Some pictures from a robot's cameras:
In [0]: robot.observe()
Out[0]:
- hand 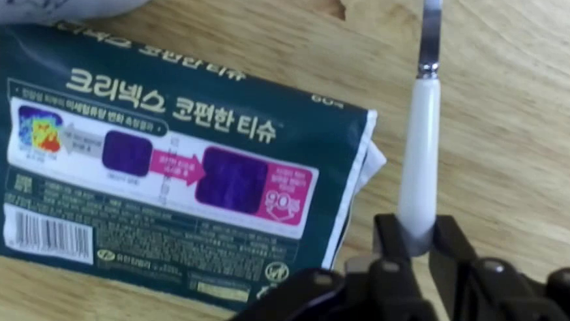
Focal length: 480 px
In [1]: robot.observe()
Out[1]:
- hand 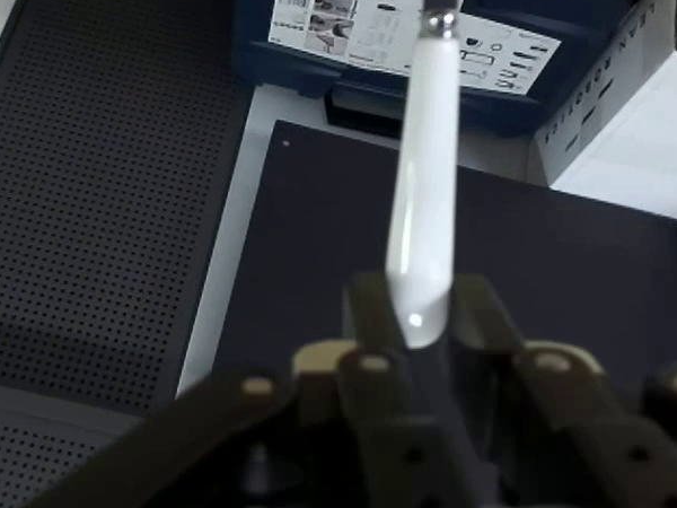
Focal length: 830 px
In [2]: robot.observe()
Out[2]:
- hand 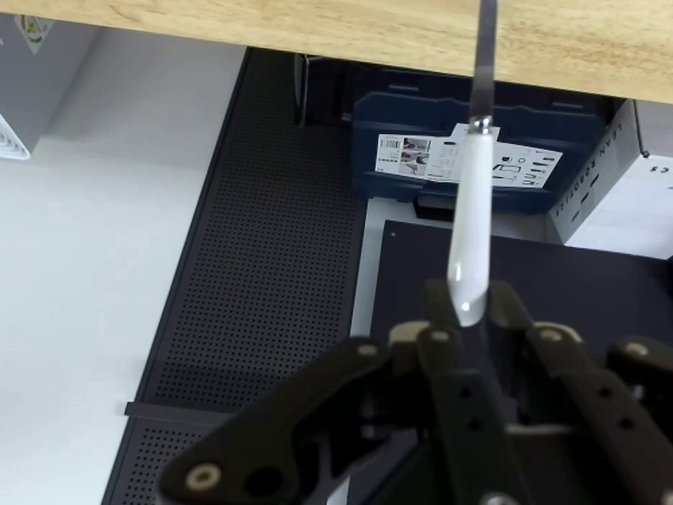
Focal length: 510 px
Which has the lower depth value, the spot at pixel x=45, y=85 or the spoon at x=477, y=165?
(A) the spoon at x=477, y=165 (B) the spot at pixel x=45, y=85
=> A
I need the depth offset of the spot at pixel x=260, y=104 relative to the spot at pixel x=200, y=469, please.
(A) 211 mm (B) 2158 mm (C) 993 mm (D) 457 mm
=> C
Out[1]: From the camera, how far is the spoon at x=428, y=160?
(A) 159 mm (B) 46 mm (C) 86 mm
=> A
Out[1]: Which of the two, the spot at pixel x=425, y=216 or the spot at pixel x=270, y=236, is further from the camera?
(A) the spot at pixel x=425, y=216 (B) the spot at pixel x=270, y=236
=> B
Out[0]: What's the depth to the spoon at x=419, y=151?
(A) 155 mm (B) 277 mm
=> A
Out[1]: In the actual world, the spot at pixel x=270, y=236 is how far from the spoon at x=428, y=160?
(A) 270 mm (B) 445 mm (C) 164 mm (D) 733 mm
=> D
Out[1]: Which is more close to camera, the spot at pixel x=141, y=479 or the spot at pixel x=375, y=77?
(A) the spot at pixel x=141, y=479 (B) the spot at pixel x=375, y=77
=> A
